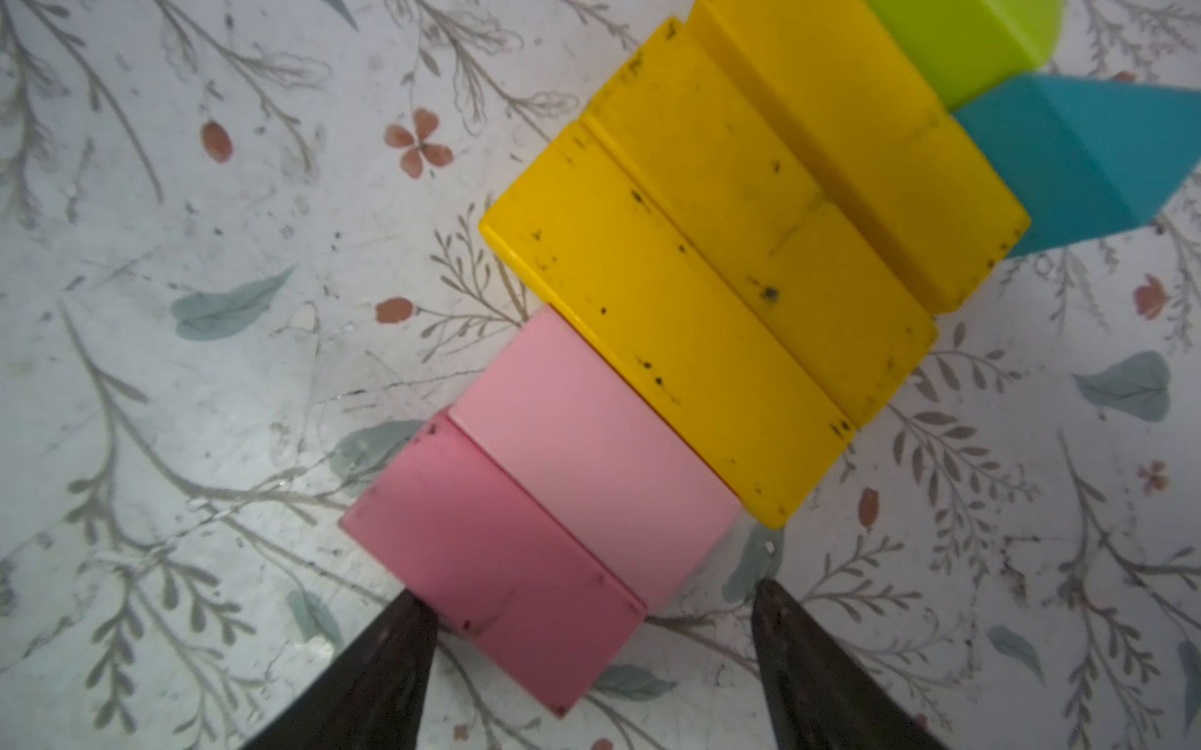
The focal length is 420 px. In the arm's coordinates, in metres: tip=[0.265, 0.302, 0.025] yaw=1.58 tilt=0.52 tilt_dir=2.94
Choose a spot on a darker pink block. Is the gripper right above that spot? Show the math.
Darker pink block: pixel (493, 559)
Spot straight below the gripper: (598, 610)
Error right in the picture: about -0.023 m
Error up in the picture: about 0.014 m
Picture right, in the arm's axes = (cos(yaw), sin(yaw)) = (cos(1.58), sin(1.58)) = (-0.009, 1.000)
Picture up, in the arm's axes = (-sin(yaw), cos(yaw)) = (-1.000, -0.009)
Move = error right * picture right + error up * picture up = -0.023 * (-0.009, 1.000) + 0.014 * (-1.000, -0.009) = (-0.014, -0.023) m
Goal = tip + move = (0.265, 0.302) + (-0.014, -0.023) = (0.251, 0.279) m
Length of the move = sqrt((-0.014)^2 + (-0.023)^2) = 0.027 m
Lined up (within 0.02 m)? 0.027 >= 0.02, so no
